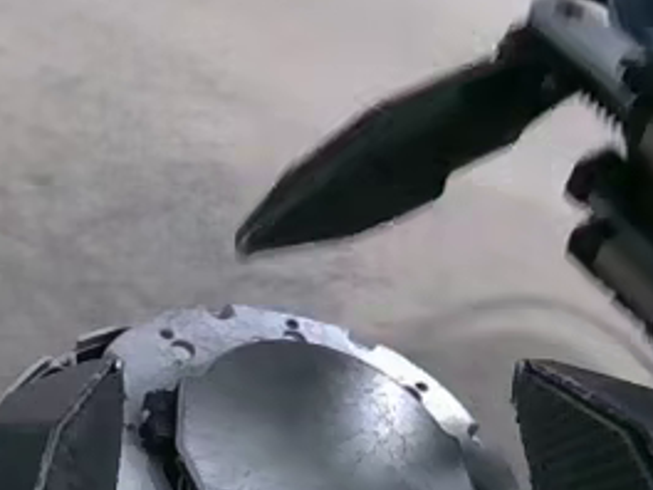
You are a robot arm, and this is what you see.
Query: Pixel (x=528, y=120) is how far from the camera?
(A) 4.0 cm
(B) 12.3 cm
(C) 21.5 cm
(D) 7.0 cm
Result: (C)
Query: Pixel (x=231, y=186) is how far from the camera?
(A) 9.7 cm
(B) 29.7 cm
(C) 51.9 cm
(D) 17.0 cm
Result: (B)
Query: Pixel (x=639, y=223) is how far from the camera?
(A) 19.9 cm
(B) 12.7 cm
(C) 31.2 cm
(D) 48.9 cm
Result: (A)
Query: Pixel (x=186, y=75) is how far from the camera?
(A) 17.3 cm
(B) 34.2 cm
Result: (B)
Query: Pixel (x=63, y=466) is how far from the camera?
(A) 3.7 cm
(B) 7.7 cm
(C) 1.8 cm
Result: (B)
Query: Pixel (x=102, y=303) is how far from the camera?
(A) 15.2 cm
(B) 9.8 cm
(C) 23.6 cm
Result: (C)
